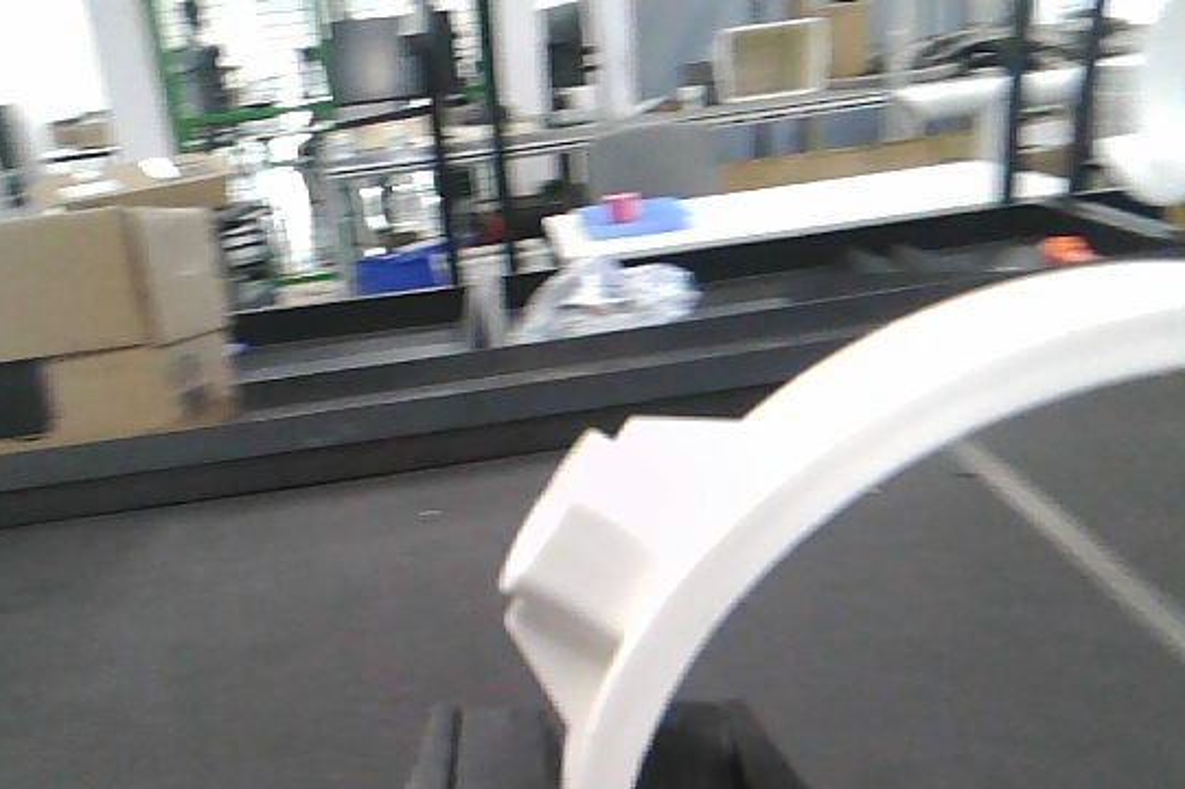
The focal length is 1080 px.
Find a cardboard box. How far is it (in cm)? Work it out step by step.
Location: (47, 286)
Opposite edges: (43, 218), (59, 353)
Size in the image = sqrt((59 - 43)^2 + (353 - 218)^2) = 136 px
Physical size ≈ 12.2 cm
Distance from the camera = focal length * physical size / size in the image = 1080 * 12.2 / 136 = 96.9 cm
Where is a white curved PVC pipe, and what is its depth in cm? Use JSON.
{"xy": [660, 520], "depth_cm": 9.9}
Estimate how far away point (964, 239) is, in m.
1.952
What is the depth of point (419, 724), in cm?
70.5
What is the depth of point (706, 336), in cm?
139.8
